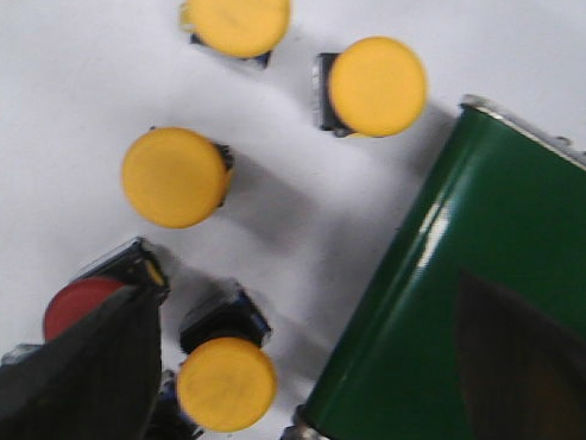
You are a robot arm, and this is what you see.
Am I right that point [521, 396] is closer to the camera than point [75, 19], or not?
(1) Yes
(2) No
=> 1
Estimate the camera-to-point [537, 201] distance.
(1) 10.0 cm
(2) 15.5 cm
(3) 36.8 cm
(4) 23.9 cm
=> 4
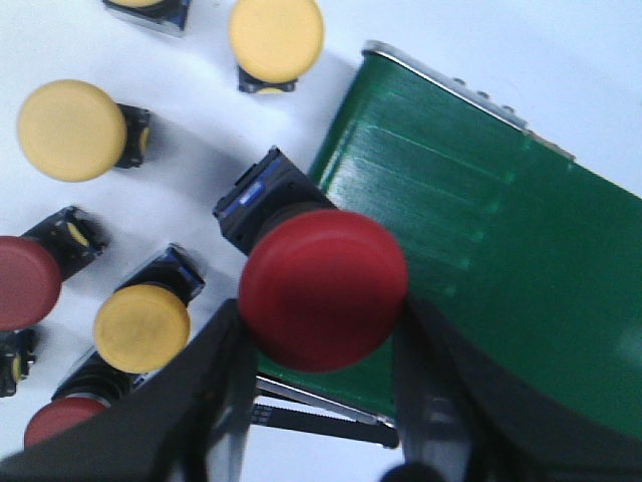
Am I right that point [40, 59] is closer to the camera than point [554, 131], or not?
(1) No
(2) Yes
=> 2
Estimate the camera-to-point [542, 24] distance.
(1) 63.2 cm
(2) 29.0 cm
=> 2
